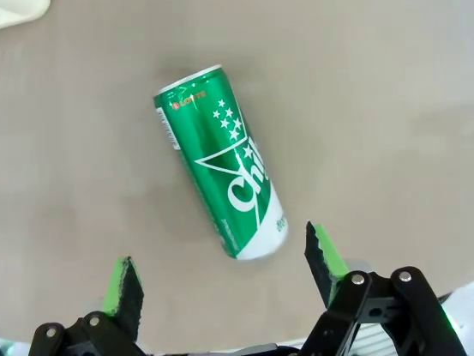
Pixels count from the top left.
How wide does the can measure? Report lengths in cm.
That'd be about 4.6 centimeters.
